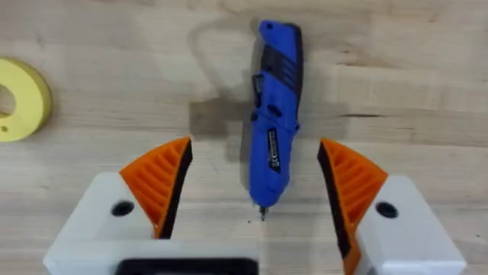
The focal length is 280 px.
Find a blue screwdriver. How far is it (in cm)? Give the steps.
Position in the image: (272, 125)
Opposite edges: (270, 206), (280, 22)
Size in the image = sqrt((280 - 270)^2 + (206 - 22)^2) = 184 px
Actual size ≈ 19.6 cm
Distance = focal length * actual size / size in the image = 280 * 19.6 / 184 = 29.8 cm
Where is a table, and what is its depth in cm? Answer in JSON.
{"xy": [412, 69], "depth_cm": 33.0}
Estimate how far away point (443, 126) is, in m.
0.352
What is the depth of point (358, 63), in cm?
32.3
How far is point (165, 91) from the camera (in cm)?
31.2
